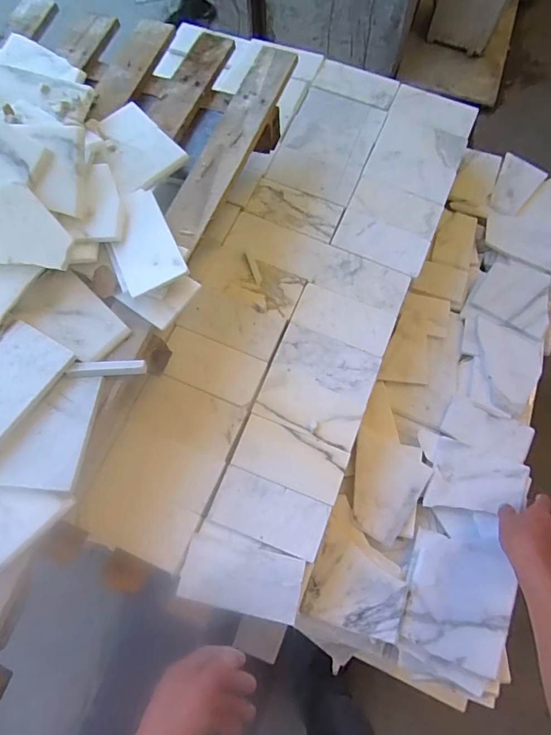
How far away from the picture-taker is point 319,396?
24.82 inches

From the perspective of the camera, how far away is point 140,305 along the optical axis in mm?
514

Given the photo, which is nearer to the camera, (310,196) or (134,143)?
(134,143)

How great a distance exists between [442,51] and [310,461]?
7.337 ft

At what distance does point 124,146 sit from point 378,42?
164.3cm

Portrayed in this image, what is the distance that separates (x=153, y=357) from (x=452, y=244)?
662mm

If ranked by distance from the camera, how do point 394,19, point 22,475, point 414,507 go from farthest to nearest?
point 394,19 > point 414,507 > point 22,475

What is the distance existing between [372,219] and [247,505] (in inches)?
19.90

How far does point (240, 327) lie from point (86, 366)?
9.54 inches

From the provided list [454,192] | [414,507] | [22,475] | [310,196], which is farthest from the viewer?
[454,192]

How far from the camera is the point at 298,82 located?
2.763 feet

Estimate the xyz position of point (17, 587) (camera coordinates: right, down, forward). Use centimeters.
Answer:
(-26.6, 22.7, 45.1)

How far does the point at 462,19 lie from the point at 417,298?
1.798 m

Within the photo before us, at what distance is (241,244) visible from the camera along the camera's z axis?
0.699m

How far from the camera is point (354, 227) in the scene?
2.404 ft

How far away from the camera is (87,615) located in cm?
131.9

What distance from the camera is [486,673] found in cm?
60.3

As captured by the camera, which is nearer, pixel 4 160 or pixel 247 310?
pixel 4 160

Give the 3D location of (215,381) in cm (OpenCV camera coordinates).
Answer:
(-8.7, 2.1, 63.3)

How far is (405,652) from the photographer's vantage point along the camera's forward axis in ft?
2.050

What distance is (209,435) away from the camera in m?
0.609

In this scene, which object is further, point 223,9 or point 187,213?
point 223,9

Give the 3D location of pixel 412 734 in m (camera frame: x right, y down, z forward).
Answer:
(0.401, 1.071, 1.273)
